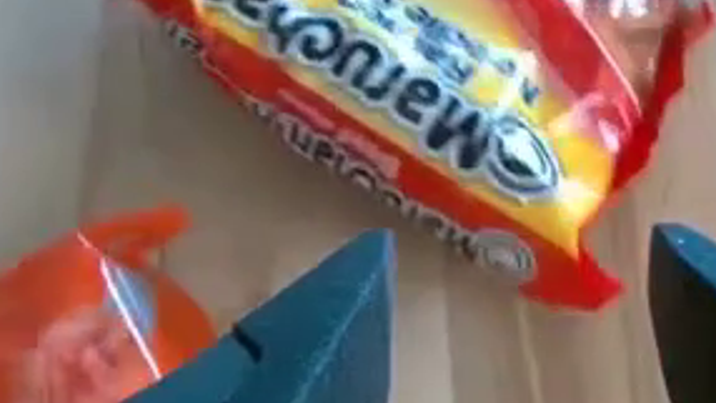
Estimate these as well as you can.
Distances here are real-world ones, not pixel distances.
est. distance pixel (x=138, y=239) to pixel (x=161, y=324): 3cm.
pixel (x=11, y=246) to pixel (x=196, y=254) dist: 5cm.
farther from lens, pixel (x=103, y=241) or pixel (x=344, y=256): Pixel (x=103, y=241).
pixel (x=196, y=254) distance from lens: 22cm.
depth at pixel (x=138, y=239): 20cm.
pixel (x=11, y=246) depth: 22cm.
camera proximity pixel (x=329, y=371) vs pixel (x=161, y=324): Pixel (x=329, y=371).
